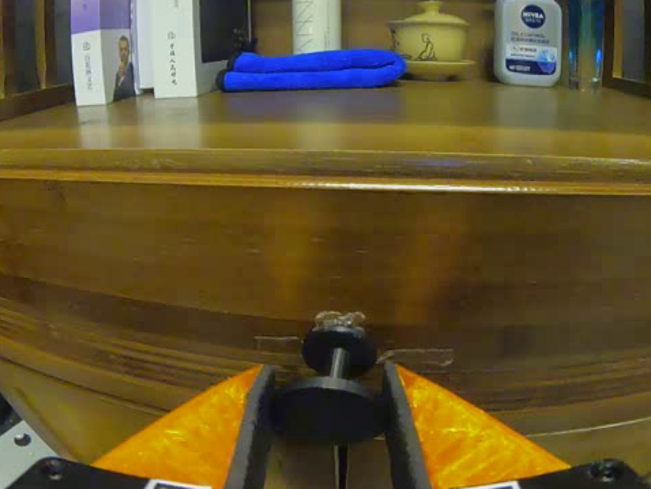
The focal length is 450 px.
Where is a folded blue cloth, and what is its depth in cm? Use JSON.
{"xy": [313, 70], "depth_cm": 31.5}
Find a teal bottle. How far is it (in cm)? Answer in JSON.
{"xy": [584, 23], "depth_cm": 34.2}
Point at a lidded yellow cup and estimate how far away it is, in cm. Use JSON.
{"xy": [428, 37], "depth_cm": 35.8}
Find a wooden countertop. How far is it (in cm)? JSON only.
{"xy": [411, 134], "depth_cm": 16.6}
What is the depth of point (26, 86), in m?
0.28
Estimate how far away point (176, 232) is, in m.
0.15
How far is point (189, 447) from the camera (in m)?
0.09
